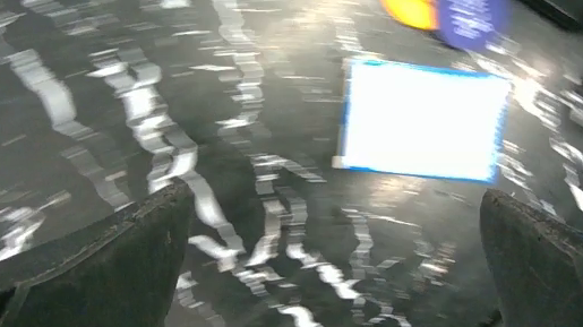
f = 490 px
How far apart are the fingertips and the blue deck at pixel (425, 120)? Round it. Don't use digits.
Fifteen centimetres
